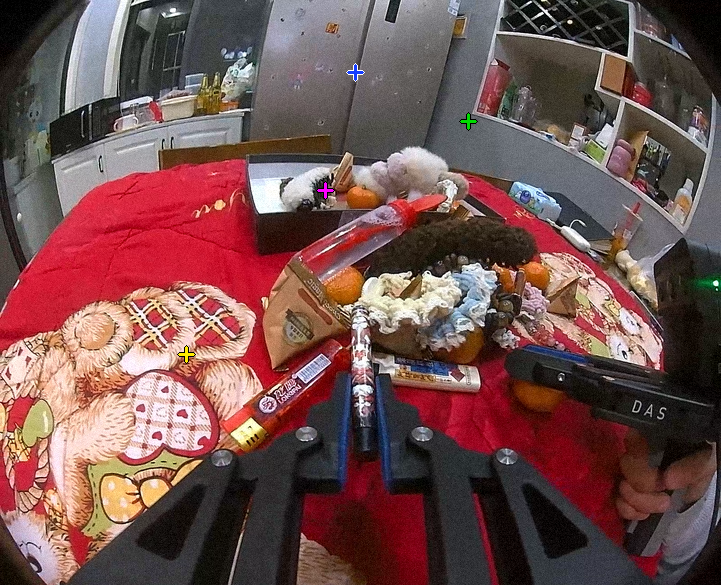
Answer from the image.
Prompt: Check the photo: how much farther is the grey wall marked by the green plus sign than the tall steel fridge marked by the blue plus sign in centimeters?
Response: 14.8

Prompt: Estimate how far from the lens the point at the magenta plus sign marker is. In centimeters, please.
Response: 30.2

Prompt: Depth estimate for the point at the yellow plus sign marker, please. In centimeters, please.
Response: 14.6

